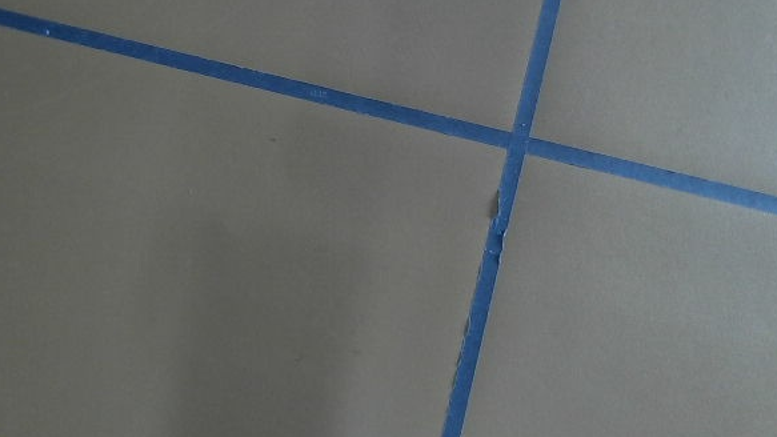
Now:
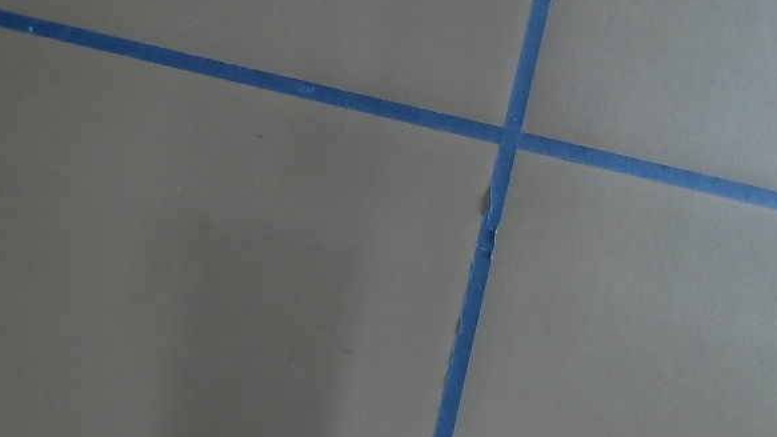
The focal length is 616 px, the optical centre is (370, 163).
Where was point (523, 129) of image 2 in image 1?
[531, 135]
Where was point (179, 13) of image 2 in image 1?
[193, 18]
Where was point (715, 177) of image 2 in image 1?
[720, 183]
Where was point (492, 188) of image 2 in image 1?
[500, 192]
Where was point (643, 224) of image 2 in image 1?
[649, 229]
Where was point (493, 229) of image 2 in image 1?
[501, 233]
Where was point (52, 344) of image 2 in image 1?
[66, 342]
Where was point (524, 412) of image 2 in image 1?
[531, 413]
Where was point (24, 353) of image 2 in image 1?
[38, 351]
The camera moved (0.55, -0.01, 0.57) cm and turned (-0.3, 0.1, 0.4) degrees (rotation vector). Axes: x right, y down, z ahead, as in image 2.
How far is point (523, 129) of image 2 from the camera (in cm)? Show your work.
Same point in image 1: (531, 135)
Lens distortion: small
Without the rotation = (531, 135) rotated by (0.3, -0.1, -0.4) degrees = (530, 131)
Shift in x = 530 − 523 = 7 px, too small to triangulate
Depth by eye ≈ 35.6 cm
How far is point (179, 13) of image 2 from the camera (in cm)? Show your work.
Same point in image 1: (193, 18)
Lens distortion: small
Without the rotation = (193, 18) rotated by (0.3, -0.1, -0.4) degrees = (191, 16)
Shift in x = 191 − 179 = 12 px
Pixels from centre = 191 − 370 = -179 px
Depth = (focal length × move right − pixels from centre × move ahead) ÷ shift = (616 × 0.55 − (-179) × 0.57) ÷ 12 = (338.8 − (-102.03)) ÷ 12 = 440.83 ÷ 12 = 36.7 cm
